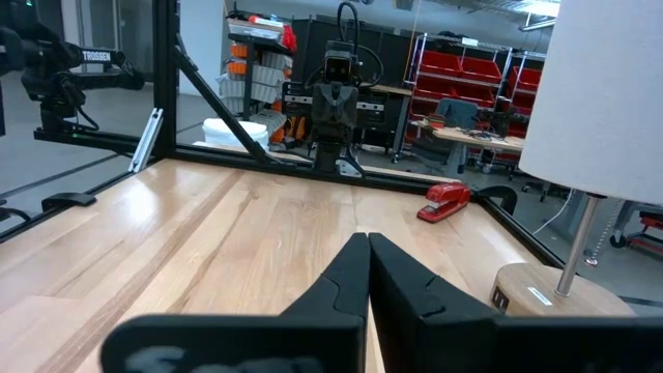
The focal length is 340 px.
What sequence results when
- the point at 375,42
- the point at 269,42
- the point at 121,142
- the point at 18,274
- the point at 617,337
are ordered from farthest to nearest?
the point at 375,42
the point at 269,42
the point at 121,142
the point at 18,274
the point at 617,337

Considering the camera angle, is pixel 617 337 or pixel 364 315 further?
pixel 364 315

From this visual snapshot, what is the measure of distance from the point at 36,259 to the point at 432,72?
12.761 feet

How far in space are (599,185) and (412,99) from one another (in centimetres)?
373.5

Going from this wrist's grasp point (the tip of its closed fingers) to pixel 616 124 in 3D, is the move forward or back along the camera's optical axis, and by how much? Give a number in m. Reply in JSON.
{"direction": "forward", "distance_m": 0.167}

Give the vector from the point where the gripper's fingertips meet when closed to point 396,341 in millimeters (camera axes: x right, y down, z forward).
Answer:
(3, 15, -36)

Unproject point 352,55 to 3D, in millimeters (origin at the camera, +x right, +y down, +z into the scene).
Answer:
(32, -227, 577)

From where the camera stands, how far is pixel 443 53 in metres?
3.75

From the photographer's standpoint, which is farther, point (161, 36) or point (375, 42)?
point (375, 42)

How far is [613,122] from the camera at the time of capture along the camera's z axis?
27.7 centimetres

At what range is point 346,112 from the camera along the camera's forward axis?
1.811 feet

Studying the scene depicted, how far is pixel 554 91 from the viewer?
319 mm

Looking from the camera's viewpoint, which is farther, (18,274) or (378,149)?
(378,149)

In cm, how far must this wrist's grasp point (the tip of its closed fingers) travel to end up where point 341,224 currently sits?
45.1

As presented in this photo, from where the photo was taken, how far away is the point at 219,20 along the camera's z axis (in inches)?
168.66

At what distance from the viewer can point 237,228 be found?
1.618ft

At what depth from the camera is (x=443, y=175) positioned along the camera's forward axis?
10.620ft

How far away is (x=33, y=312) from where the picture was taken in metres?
0.29

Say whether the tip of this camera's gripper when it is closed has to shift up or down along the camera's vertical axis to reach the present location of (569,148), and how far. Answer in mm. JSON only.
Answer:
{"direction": "up", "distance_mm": 54}

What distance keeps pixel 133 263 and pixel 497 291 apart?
424 mm

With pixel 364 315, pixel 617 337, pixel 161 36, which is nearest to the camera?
pixel 617 337

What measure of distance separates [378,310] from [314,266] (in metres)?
0.35

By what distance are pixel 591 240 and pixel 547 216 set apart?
453 mm

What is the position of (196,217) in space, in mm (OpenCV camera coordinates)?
(-207, 44, 505)

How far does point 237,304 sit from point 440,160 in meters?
3.11

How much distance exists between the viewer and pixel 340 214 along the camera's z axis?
0.59m

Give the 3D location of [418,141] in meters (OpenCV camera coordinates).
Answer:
(0.853, -0.471, 3.410)
